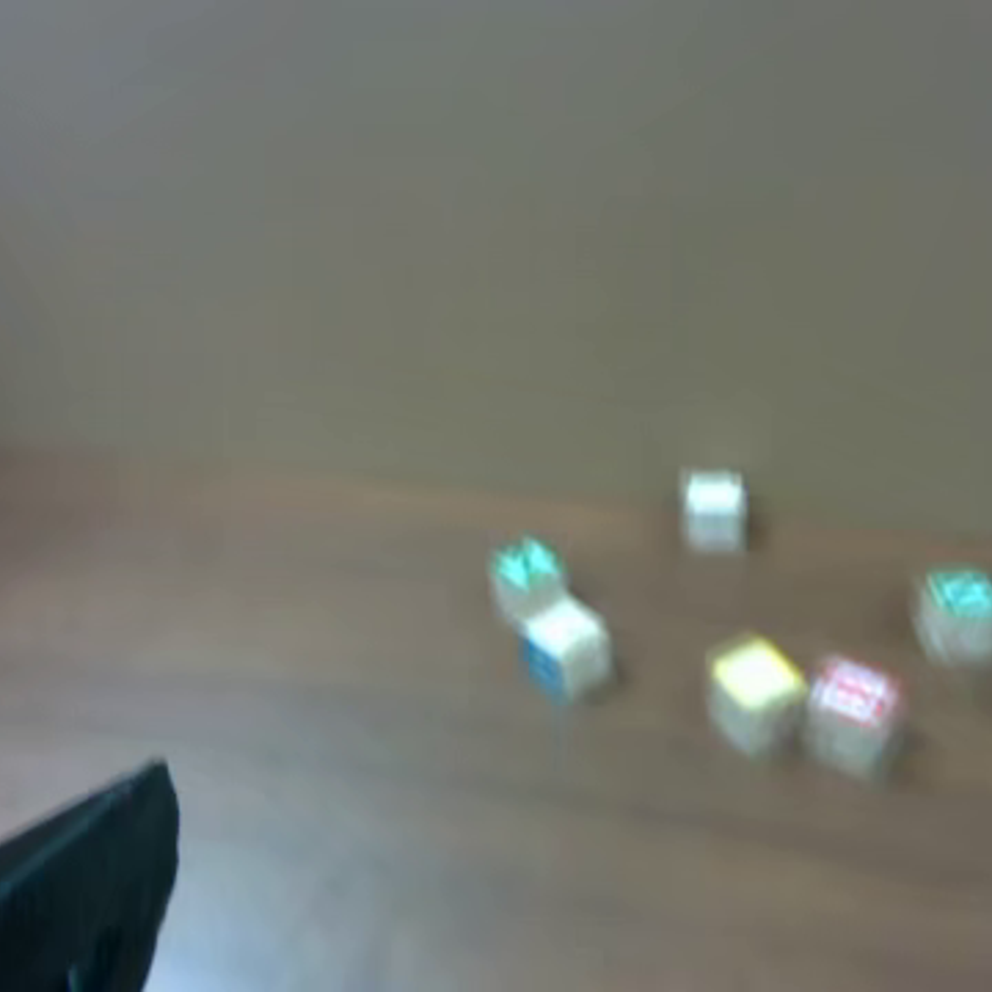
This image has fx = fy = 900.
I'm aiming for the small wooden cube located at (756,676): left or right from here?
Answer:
Right
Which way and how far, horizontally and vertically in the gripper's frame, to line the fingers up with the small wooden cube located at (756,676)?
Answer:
64mm right, 167mm down
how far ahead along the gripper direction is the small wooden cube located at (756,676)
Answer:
256mm
